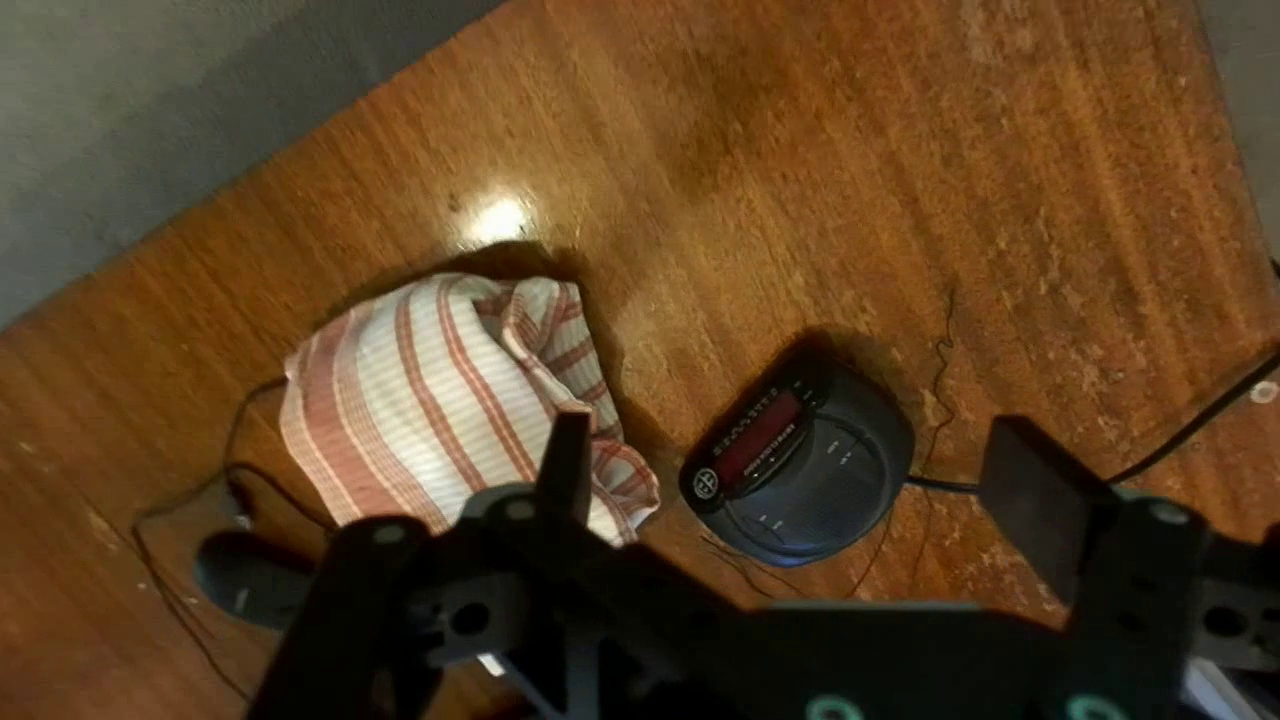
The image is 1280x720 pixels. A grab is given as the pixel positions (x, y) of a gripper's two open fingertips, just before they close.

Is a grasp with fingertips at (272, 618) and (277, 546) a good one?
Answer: Yes

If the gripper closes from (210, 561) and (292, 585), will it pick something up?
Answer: No

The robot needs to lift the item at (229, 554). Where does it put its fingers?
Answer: [[192, 555], [310, 592]]

